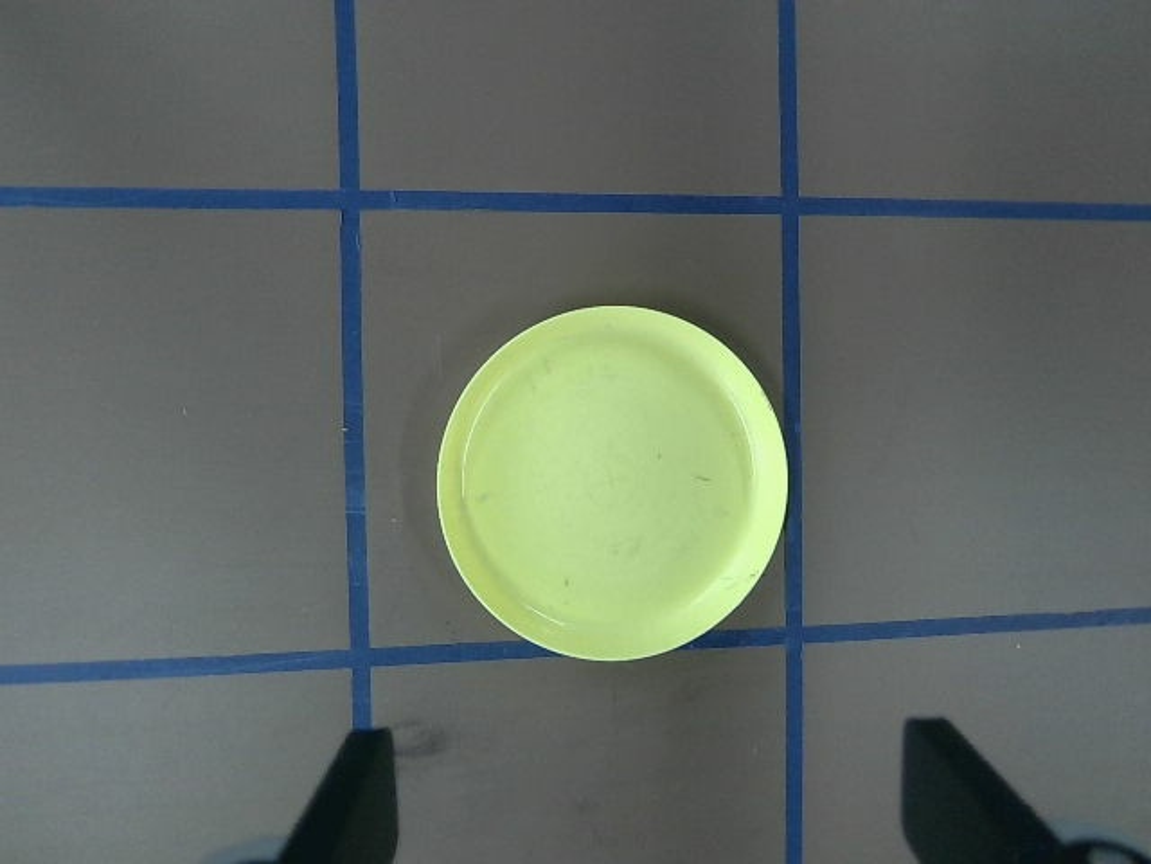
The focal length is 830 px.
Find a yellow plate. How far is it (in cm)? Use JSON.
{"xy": [614, 477], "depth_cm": 44.8}
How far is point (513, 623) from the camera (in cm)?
43.4
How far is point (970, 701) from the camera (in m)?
0.484
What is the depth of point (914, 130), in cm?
46.4
